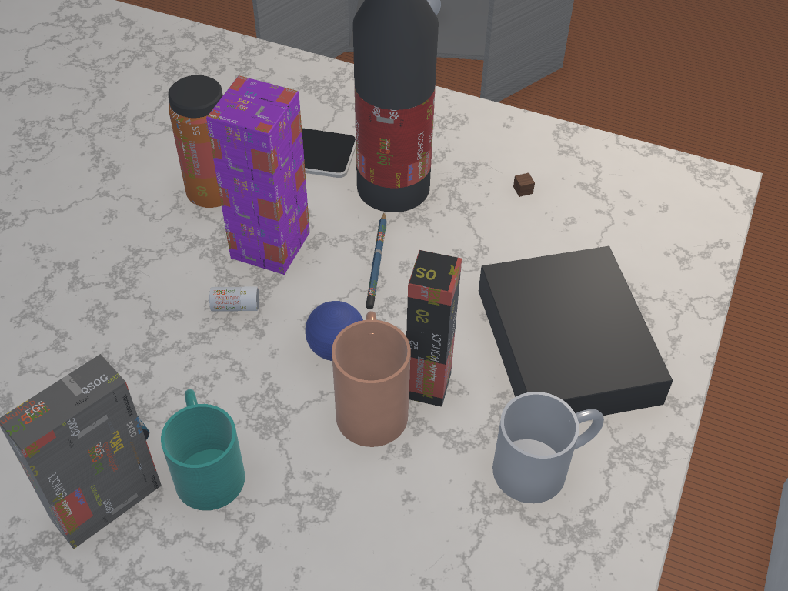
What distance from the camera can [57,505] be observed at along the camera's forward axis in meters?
0.85

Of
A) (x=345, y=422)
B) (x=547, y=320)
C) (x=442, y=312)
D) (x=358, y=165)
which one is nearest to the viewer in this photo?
(x=442, y=312)

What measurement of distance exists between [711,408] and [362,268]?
0.92 metres

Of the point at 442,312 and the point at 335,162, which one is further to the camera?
the point at 335,162

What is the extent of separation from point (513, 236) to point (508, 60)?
3.814 ft

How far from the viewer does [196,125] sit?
1079 millimetres

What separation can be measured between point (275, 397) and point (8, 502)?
10.57 inches

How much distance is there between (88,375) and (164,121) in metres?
0.54

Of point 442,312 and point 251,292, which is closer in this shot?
point 442,312

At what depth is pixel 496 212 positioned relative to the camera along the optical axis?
3.886 feet

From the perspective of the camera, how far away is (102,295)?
1.10 m

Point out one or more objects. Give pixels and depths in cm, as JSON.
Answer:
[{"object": "mug", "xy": [373, 400], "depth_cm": 91.8}]

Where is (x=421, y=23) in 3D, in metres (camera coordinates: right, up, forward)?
(0.027, 0.271, 1.003)

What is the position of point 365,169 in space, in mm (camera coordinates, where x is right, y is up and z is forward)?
(-32, 144, 1148)

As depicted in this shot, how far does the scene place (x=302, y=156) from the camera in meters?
1.06

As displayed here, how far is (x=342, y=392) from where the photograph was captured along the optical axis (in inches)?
36.55

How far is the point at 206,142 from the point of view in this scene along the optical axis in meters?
1.10

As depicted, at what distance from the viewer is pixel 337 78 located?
134.0 centimetres
